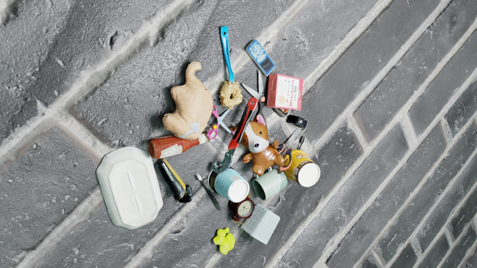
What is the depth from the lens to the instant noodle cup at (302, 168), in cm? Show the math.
Opposite edges: (285, 155), (314, 184)
Actual size parallel to the image plane ~ 15.3 cm
Size in pixels = sqrt((314 - 285)**2 + (184 - 155)**2) = 41 px
Focal length ~ 340 px
Depth = focal length * actual size / size in pixels = 340 * 15.3 / 41 = 126.9 cm
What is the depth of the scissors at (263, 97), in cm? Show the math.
Opposite edges: (257, 71), (289, 111)
Actual size parallel to the image plane ~ 17.8 cm
Size in pixels = sqrt((289 - 257)**2 + (111 - 71)**2) = 51 px
Depth = focal length * actual size / size in pixels = 340 * 17.8 / 51 = 118.7 cm
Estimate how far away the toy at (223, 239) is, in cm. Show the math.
Opposite edges: (217, 229), (230, 250)
Actual size parallel to the image plane ~ 8.8 cm
Size in pixels = sqrt((230 - 217)**2 + (250 - 229)**2) = 25 px
Depth = focal length * actual size / size in pixels = 340 * 8.8 / 25 = 119.7 cm
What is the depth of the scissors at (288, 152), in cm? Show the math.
Opposite edges: (303, 129), (280, 172)
Actual size parallel to the image plane ~ 18.2 cm
Size in pixels = sqrt((303 - 280)**2 + (172 - 129)**2) = 49 px
Depth = focal length * actual size / size in pixels = 340 * 18.2 / 49 = 126.3 cm
